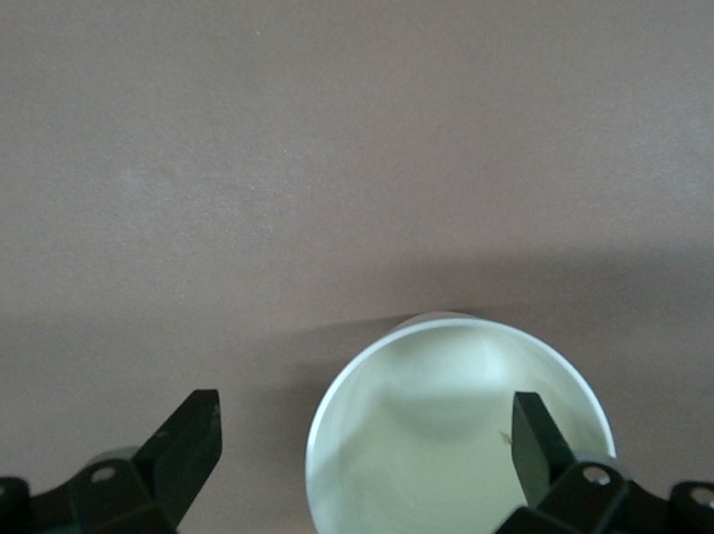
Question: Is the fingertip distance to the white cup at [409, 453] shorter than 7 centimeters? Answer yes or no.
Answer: yes

